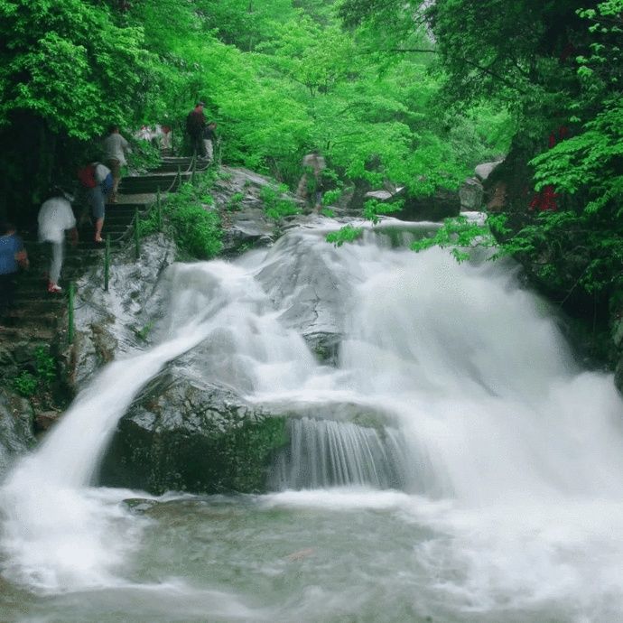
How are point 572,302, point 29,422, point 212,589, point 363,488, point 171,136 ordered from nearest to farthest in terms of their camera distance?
point 212,589, point 363,488, point 29,422, point 572,302, point 171,136

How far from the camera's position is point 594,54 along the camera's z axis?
27.0ft

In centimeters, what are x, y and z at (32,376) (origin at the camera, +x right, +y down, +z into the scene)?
(-419, 97, 912)

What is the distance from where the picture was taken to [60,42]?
358 inches

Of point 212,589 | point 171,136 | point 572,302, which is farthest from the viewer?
point 171,136

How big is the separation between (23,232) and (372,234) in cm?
725

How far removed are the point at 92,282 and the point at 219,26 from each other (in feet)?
58.8

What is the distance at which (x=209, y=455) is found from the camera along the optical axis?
7.18m

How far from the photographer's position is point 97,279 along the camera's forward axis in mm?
10969

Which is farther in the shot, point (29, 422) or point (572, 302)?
point (572, 302)

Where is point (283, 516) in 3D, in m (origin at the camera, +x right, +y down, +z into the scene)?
(-0.30, 2.14, 6.37)

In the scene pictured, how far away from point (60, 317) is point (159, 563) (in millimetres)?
5801

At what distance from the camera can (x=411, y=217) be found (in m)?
16.7

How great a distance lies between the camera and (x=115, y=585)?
495 cm

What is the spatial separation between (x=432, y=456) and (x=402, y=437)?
0.42 metres

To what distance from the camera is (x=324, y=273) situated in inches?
455

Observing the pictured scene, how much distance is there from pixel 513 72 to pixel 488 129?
38.0ft

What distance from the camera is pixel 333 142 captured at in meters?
17.7

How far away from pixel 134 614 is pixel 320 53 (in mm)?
11078

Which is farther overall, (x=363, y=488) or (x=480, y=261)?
(x=480, y=261)

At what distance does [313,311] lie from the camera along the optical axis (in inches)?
412

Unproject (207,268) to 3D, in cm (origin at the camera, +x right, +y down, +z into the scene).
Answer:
(-221, -91, 1292)

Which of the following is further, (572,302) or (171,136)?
(171,136)
